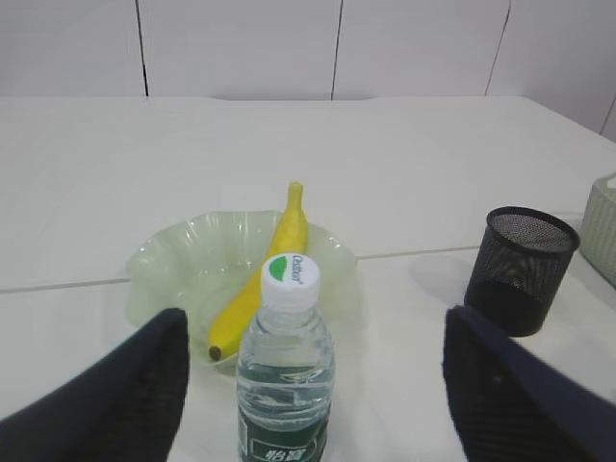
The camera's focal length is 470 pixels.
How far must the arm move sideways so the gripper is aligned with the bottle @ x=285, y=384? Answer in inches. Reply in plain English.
0.6 in to the left to line up with the bottle @ x=285, y=384.
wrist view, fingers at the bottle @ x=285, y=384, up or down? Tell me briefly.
It's down.
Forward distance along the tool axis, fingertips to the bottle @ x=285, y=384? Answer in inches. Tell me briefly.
Approximately 4.4 in.
